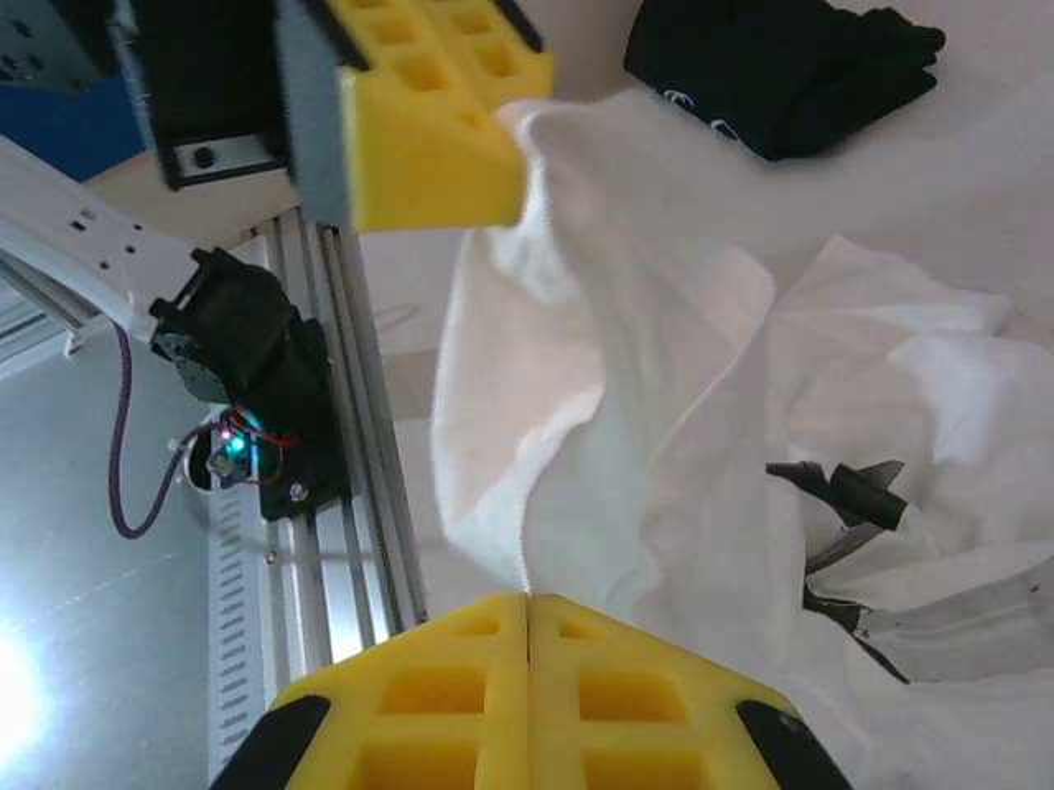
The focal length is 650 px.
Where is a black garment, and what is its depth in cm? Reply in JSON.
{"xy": [784, 74], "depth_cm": 50.5}
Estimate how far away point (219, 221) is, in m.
0.725
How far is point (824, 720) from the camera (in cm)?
25.2
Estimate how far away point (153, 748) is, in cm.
40.5
